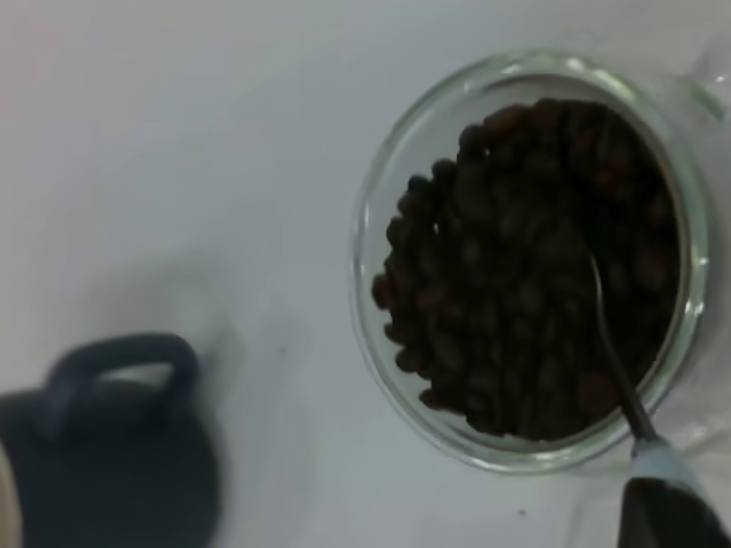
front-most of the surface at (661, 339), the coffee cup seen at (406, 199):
surface at (661, 339)
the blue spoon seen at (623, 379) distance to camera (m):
0.178
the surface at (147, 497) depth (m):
0.339
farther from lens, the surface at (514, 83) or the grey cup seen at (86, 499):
grey cup seen at (86, 499)
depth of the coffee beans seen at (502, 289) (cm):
20.4
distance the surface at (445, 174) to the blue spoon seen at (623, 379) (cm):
6.3
